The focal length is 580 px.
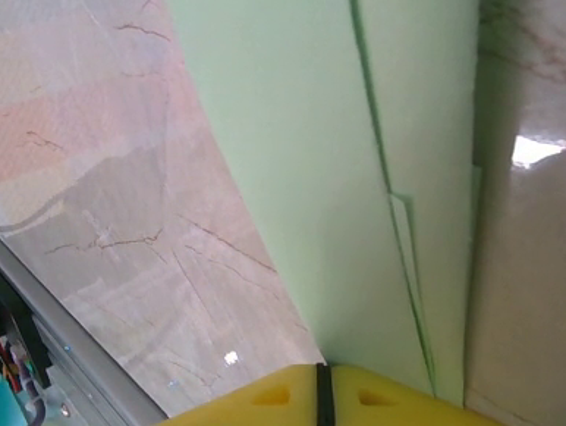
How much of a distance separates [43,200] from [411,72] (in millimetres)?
182

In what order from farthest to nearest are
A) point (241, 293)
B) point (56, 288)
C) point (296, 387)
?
point (56, 288) > point (241, 293) > point (296, 387)

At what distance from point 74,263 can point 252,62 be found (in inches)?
6.24

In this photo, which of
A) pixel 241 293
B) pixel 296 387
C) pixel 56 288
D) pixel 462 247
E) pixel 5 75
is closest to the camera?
pixel 462 247

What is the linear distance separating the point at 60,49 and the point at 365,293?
0.095 m

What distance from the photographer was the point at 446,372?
7.3 cm

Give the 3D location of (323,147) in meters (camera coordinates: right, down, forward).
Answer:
(0.005, -0.008, 0.074)

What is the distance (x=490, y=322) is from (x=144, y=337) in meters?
0.136

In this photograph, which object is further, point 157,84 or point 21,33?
point 21,33

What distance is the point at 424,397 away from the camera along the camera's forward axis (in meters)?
0.077

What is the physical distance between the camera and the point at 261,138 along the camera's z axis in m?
0.084

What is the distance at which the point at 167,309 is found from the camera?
151 mm

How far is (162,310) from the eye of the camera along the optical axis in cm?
15.6

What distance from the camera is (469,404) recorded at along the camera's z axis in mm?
73

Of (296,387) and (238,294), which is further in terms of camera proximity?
(238,294)

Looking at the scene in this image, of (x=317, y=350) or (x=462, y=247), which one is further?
(x=317, y=350)

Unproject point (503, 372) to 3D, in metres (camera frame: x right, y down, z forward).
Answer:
(0.025, 0.018, 0.065)

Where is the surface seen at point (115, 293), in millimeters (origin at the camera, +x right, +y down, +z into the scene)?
(-52, 25, 185)

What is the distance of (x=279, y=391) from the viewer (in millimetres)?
82

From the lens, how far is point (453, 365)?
71mm

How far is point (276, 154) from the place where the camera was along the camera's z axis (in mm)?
83

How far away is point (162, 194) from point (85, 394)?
242 mm
